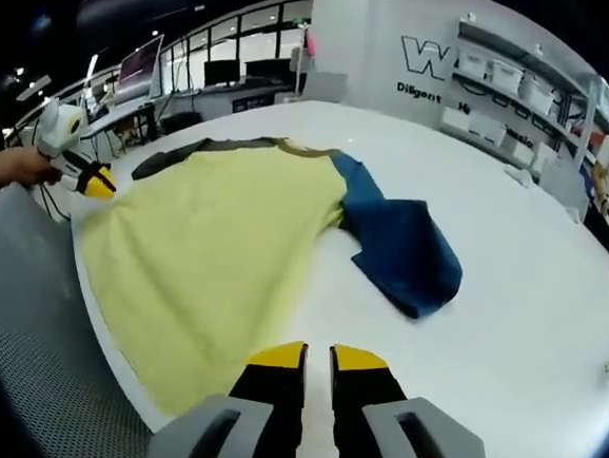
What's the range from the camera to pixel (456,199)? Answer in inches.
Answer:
12.5 in
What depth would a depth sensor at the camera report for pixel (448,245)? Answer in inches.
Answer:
6.1 in
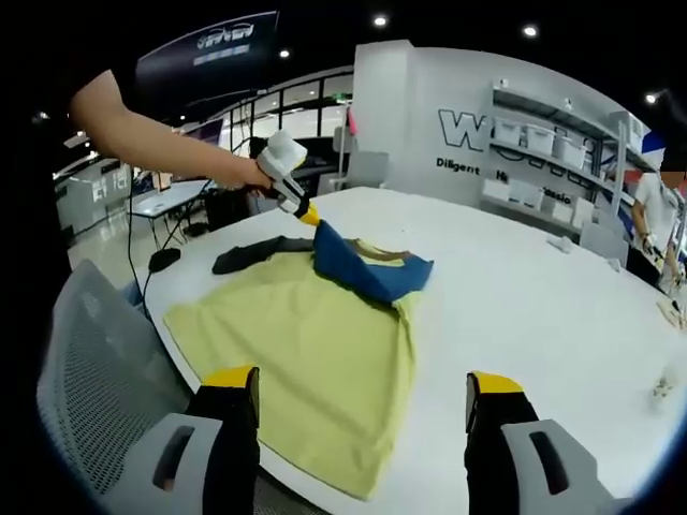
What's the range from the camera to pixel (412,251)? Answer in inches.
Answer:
20.0 in
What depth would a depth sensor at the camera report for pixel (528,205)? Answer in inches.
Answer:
67.1 in
